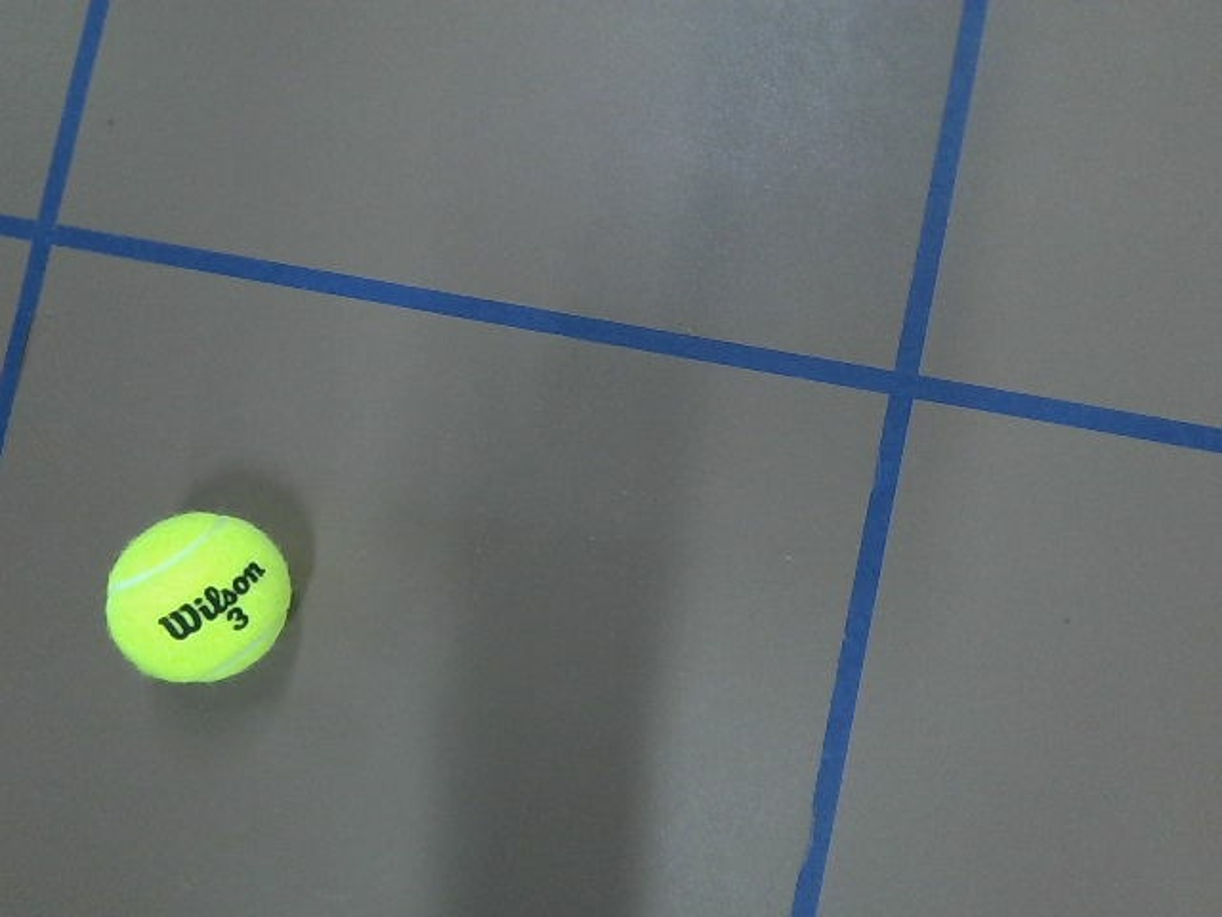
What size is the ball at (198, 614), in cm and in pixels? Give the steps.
Actual span ≈ 6.6 cm
Edges: (198, 512), (198, 681)
Apparent span = 681 - 512 = 169 px
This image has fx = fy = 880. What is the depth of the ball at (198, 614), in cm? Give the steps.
Distance from the camera = focal length * actual span / apparent span = 880 * 6.6 / 169 = 34.4 cm
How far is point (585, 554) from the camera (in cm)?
38.3
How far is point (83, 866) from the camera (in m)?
0.397
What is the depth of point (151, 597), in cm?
33.2
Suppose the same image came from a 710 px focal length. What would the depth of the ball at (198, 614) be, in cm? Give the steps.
Distance from the camera = focal length * actual span / apparent span = 710 * 6.6 / 169 = 27.7 cm
